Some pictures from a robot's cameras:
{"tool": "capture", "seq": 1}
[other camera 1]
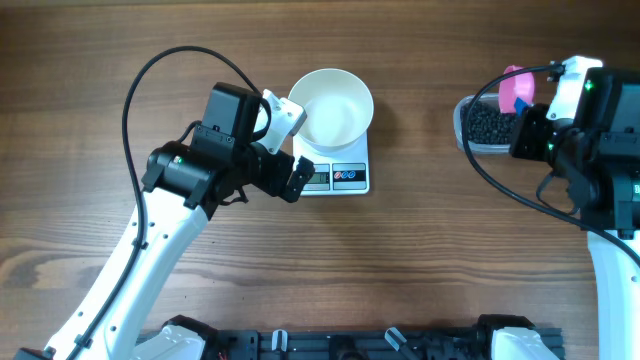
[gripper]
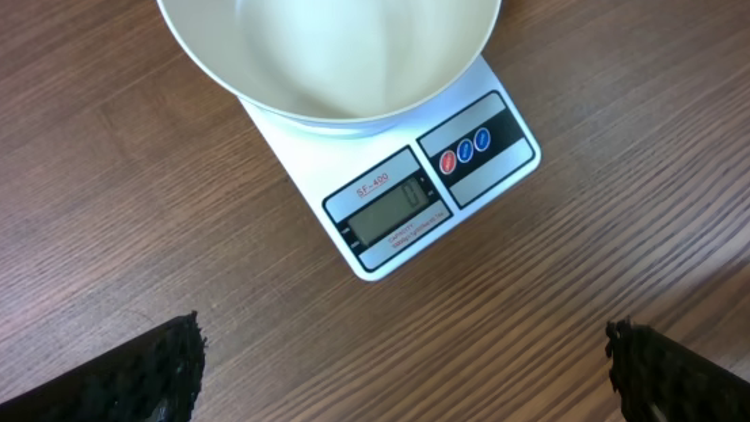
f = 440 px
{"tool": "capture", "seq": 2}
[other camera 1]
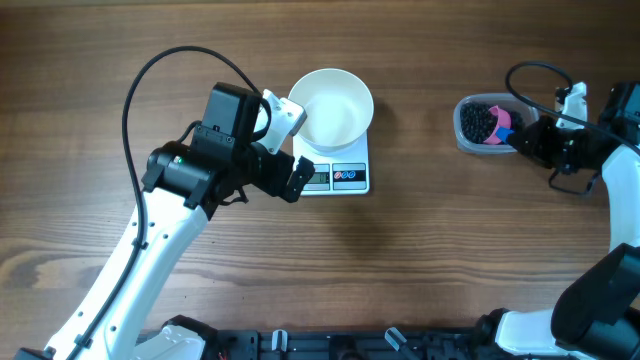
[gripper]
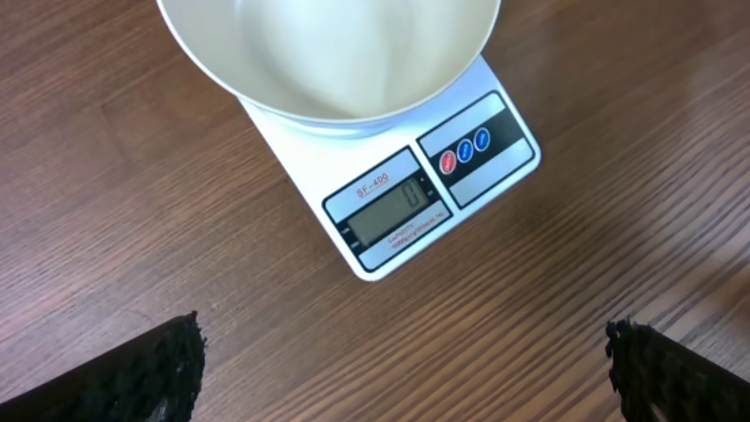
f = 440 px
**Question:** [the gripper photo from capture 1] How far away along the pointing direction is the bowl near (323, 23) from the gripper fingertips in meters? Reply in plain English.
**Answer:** Approx. 0.215 m.

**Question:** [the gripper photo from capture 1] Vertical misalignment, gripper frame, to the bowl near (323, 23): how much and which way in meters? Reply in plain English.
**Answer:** Go 0.044 m up.

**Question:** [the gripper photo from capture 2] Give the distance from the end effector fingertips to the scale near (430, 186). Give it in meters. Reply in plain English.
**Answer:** I'd put it at 0.197 m.

